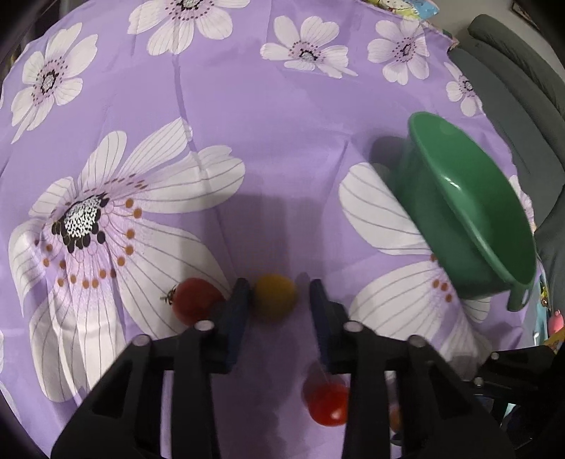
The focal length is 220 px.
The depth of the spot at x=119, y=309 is 101 mm.
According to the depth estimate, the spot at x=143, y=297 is 110 mm from the camera.
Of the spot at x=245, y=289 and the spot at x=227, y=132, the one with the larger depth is the spot at x=227, y=132.
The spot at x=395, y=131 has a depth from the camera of 271 mm.
